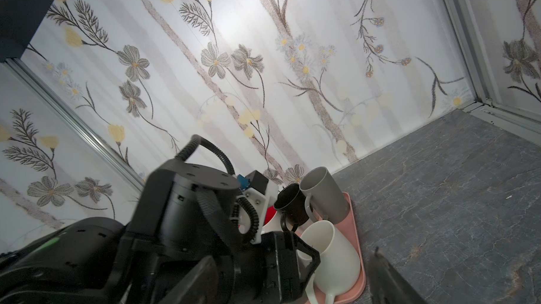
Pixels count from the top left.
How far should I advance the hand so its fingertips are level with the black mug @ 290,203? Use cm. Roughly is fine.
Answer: 32
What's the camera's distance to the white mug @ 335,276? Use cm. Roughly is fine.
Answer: 33
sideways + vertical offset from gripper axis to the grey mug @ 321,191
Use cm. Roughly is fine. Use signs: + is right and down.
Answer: (7, 19)
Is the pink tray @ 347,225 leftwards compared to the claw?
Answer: Nope.
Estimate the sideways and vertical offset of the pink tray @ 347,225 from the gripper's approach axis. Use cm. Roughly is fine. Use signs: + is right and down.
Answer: (13, 26)
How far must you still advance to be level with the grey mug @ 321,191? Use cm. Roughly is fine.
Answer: 31
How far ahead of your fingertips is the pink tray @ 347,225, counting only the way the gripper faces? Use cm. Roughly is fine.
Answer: 28
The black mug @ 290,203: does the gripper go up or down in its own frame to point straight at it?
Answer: down
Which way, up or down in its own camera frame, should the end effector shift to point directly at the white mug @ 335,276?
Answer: down
